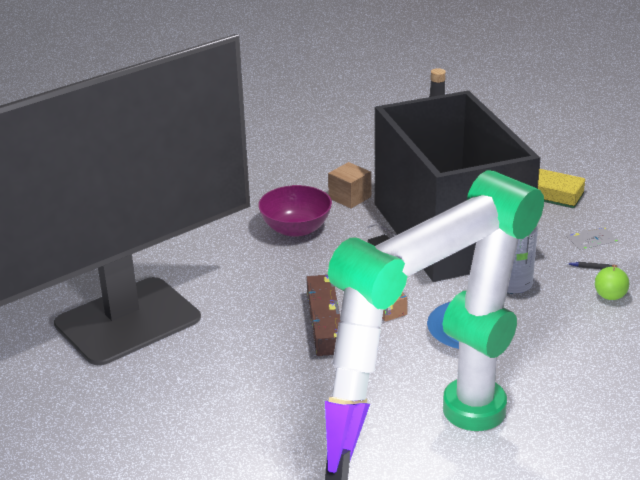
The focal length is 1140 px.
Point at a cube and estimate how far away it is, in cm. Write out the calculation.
Position in the image: (349, 185)
Opposite edges: (349, 162), (349, 207)
Size in the image = 207 - 162 = 45 px
True size ≈ 9.7 cm
Depth = focal length · true size / size in the image = 1140 · 9.7 / 45 = 245.7 cm
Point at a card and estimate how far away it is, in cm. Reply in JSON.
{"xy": [592, 238], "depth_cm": 219.9}
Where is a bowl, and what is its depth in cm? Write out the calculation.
Position in the image: (295, 209)
Opposite edges: (260, 210), (329, 210)
Size in the image = 329 - 260 = 69 px
True size ≈ 13.6 cm
Depth = focal length · true size / size in the image = 1140 · 13.6 / 69 = 224.7 cm
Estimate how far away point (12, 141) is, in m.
1.712
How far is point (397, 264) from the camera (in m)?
1.540
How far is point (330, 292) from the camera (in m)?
2.004
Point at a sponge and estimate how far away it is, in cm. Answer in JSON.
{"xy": [561, 188], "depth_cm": 229.2}
